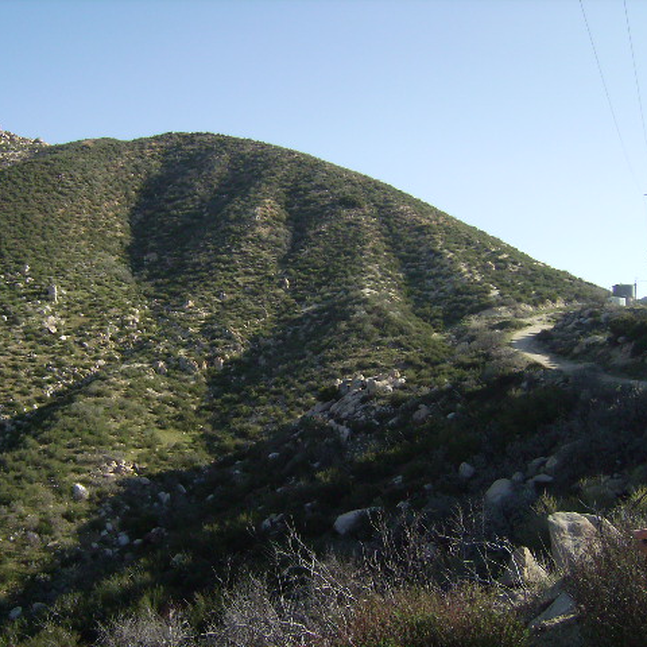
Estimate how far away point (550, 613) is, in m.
3.807
